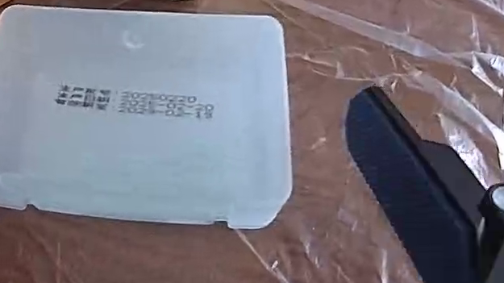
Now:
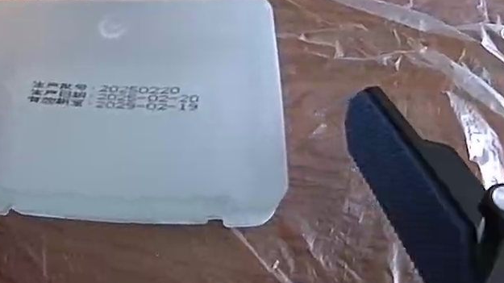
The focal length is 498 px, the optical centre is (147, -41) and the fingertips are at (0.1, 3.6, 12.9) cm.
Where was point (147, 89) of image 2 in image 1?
[166, 97]
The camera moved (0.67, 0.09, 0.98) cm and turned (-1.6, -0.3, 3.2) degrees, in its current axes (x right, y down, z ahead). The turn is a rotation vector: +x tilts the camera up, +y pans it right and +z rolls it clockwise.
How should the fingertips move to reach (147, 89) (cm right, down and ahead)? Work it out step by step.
Match in image 1: (166, 97)
Lens distortion: small
With the camera's turn undone = (166, 97) rotated by (1.6, 0.3, -3.2) degrees = (176, 81)
Shift in x = 176 - 147 = 29 px
Pixels from centre = 176 - 147 = 29 px
Depth = (focal length * move right - pixels from centre * move ahead) / shift = (498 * 0.67 - 29 * 0.98) / 29 = (333.66 - 28.42) / 29 = 305.24 / 29 = 10.5 cm
Right of the camera = (x - centre x) * depth / focal length = (147 - 147) * 10.5 / 498 = 0.0 cm
Down from the camera = (y - centre y) * depth / focal length = (89 - (-41)) * 10.5 / 498 = 2.7 cm
Offset = (right, down, depth) - fingertips = (0.0, 2.7, 10.5) - (0.1, 3.6, 12.9) = (-0.1, -0.9, -2.4) cm
If I closed now, would that point be between the fingertips? maybe
